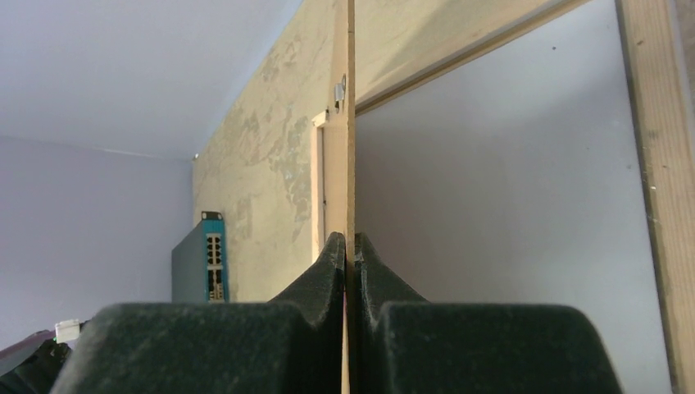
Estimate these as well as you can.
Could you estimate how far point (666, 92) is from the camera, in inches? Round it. I'd estimate 7 inches.
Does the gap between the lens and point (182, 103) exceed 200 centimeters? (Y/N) N
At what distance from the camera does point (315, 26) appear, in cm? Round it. It's roughly 48 centimeters from the lens.
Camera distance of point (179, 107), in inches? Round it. Somewhere near 30 inches.
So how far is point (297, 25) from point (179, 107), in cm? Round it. roughly 39 centimeters
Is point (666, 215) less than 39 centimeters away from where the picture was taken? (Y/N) Y
